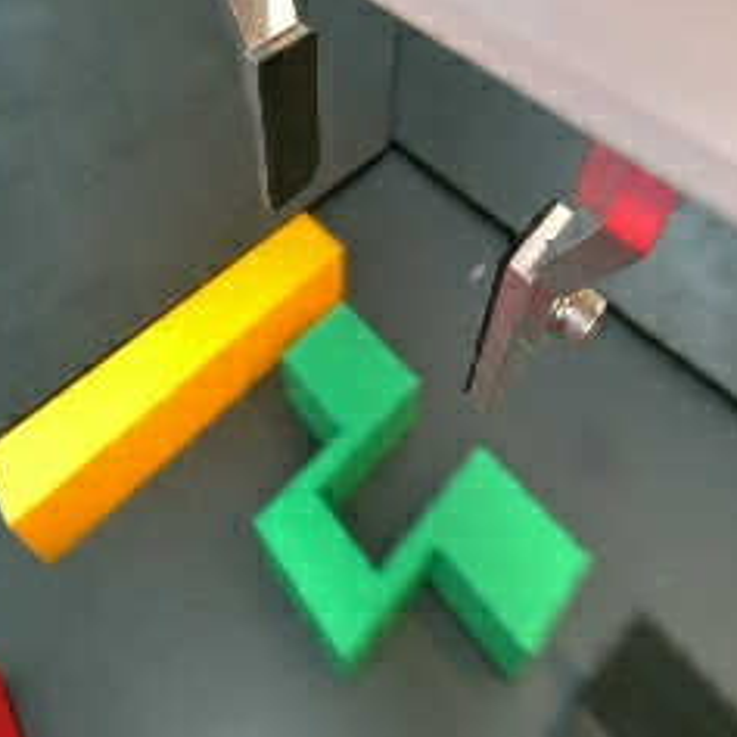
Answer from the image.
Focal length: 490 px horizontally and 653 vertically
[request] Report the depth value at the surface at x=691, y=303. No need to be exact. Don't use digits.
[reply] thirty centimetres
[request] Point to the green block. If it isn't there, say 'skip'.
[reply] x=499, y=548
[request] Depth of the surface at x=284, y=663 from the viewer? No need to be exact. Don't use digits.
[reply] twenty-two centimetres
